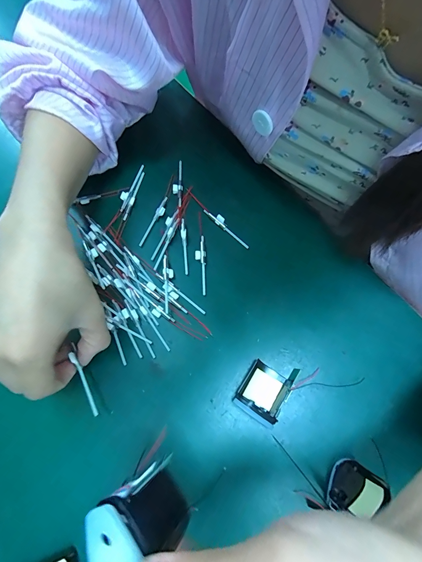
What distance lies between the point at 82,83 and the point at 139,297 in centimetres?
18.2

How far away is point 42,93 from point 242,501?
0.36 m

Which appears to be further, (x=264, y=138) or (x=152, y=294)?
(x=152, y=294)

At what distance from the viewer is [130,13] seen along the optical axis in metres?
0.21

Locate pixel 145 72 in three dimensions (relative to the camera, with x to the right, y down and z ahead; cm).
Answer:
(-5.1, -16.3, 23.7)

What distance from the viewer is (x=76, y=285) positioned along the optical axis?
206 millimetres

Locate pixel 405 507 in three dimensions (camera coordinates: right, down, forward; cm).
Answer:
(8.9, 10.4, 13.9)

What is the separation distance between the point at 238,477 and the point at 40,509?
0.499 feet

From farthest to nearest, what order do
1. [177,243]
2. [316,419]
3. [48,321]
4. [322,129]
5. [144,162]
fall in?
[144,162] → [177,243] → [316,419] → [322,129] → [48,321]

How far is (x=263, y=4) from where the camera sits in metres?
0.17

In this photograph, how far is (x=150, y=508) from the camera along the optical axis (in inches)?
5.86

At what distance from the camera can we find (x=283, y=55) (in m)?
0.19

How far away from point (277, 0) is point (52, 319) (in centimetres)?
22.7

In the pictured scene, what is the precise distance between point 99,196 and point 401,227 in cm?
27.9

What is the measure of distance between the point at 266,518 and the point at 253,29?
13.12 inches

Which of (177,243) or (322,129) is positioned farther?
(177,243)

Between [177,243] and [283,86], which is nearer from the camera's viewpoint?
[283,86]

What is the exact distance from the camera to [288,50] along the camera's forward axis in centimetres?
18.4

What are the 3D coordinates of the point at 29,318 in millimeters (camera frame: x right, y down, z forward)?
(-110, 23, 183)

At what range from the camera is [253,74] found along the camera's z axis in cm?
21.2

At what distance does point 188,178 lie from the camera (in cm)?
32.4

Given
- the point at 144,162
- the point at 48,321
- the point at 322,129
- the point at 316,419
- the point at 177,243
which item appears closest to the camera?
the point at 48,321

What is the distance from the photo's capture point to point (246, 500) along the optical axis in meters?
0.23
